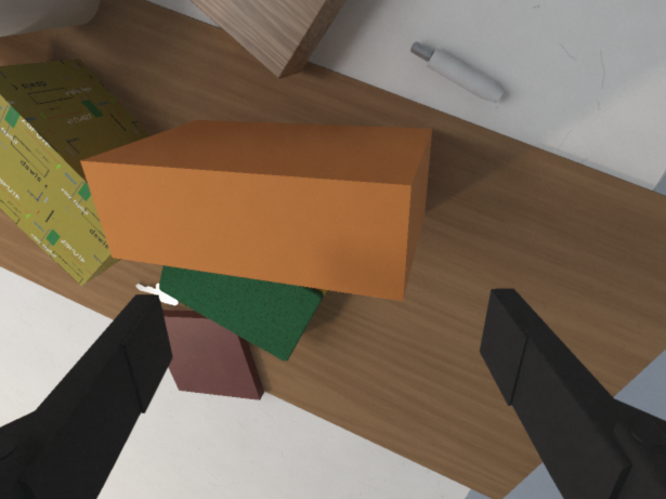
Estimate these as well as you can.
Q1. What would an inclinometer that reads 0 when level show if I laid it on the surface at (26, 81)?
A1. ~90°

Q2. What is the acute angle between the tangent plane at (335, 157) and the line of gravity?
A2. ~0°

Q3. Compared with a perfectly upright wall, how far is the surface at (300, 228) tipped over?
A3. ~90°

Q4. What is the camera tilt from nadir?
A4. ~33°

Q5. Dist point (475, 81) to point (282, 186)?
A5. ~0.111 m

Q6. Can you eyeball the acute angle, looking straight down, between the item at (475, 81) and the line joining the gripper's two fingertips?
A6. ~26°

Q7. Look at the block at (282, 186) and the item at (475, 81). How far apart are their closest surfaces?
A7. ~0.025 m

